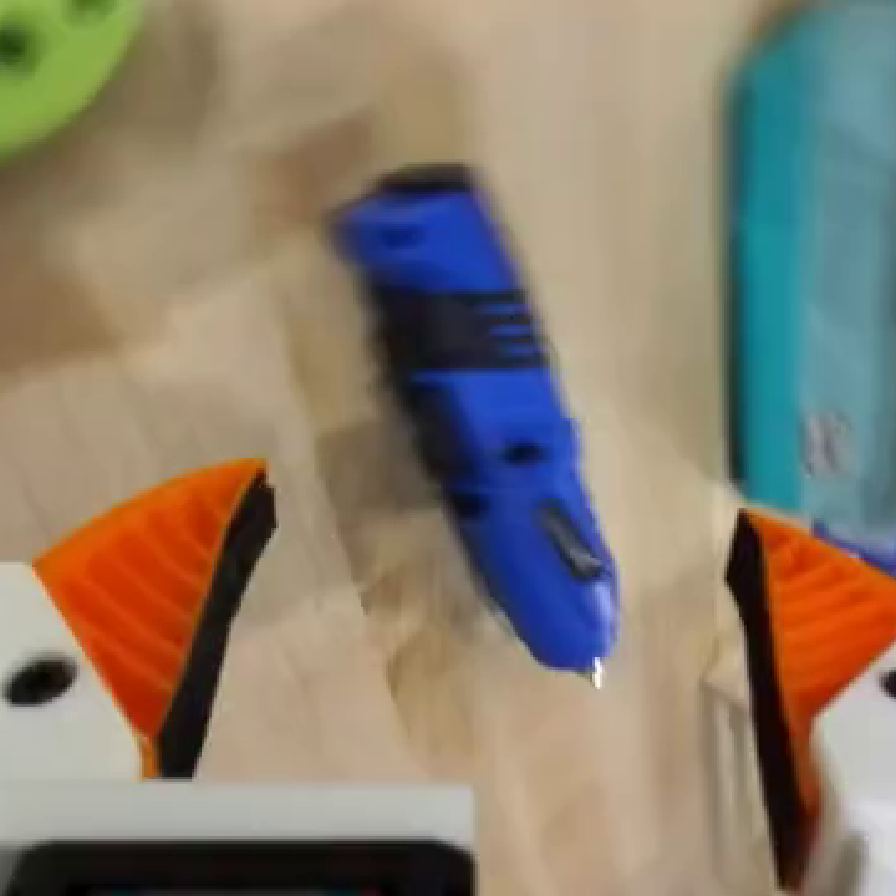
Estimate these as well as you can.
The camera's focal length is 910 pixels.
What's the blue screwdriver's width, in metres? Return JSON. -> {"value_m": 0.048}
